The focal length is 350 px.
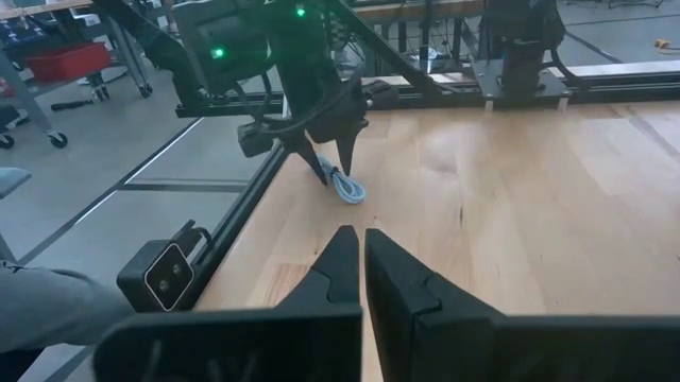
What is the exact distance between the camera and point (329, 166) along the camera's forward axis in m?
0.439

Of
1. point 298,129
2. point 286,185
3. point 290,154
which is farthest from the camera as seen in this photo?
point 290,154

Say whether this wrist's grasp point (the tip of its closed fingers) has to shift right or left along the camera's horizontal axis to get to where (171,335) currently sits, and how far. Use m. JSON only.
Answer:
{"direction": "left", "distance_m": 0.027}

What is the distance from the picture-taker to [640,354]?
0.120ft

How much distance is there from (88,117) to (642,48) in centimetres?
512.0

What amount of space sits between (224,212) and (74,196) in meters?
2.235

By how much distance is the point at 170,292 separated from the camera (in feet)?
0.914

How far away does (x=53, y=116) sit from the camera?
347.0 cm

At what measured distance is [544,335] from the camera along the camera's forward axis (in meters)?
0.035

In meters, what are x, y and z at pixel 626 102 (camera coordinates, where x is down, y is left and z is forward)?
(-0.133, -0.438, 0.520)

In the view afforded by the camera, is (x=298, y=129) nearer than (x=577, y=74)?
Yes

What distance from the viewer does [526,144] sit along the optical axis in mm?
453

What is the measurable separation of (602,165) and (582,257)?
0.170 meters

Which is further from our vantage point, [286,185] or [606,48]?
[606,48]

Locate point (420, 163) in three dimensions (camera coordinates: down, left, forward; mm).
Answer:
(-33, -104, 444)

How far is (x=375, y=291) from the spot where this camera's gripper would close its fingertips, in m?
0.023

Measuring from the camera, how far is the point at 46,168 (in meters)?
2.457

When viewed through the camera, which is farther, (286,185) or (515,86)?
(515,86)

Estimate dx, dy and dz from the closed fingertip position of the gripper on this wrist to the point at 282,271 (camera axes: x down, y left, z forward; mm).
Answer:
(56, 63, 208)

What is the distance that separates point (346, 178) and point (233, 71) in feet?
0.565

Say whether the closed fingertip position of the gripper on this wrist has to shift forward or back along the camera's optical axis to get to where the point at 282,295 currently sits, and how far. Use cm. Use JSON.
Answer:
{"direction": "forward", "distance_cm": 18.4}

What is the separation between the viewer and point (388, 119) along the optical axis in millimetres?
576

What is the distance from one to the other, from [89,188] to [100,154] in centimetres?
54.1

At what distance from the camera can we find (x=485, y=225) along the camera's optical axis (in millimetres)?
336

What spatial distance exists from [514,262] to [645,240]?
0.385 feet

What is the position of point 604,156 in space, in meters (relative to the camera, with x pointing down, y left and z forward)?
(-0.040, -0.318, 0.411)

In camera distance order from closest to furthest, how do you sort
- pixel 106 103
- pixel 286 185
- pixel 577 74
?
pixel 286 185, pixel 577 74, pixel 106 103
